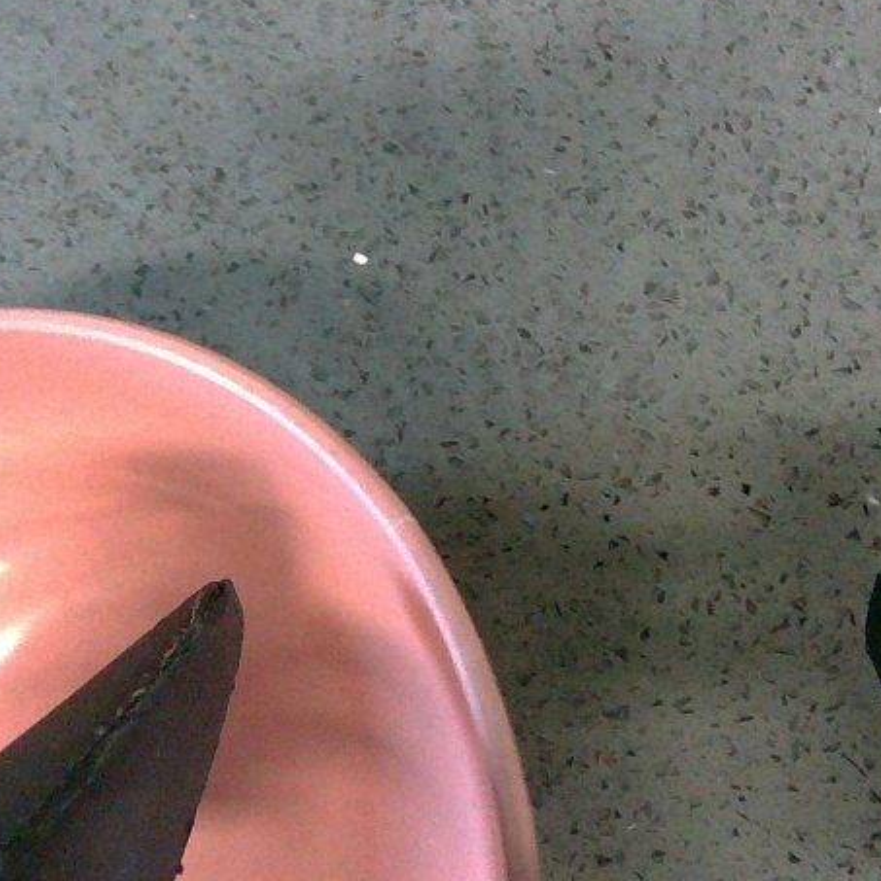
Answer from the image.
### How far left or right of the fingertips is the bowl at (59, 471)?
Left: 71mm.

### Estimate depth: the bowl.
119mm.

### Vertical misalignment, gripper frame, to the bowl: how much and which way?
Up: 4mm.

